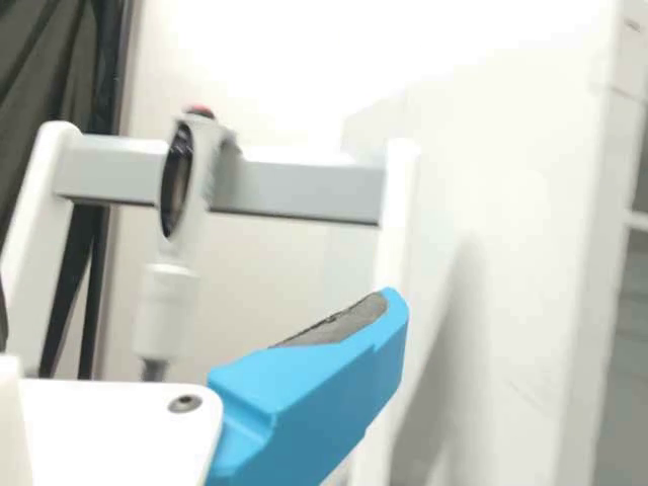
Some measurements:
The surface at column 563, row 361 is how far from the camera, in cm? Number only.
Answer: 24.6
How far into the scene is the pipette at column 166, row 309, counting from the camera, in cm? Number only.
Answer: 27.4
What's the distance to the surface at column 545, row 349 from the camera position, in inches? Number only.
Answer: 10.1
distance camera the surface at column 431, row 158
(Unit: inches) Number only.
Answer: 15.0
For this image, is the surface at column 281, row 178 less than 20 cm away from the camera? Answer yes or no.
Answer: no
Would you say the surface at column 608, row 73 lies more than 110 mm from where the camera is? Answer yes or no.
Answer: yes
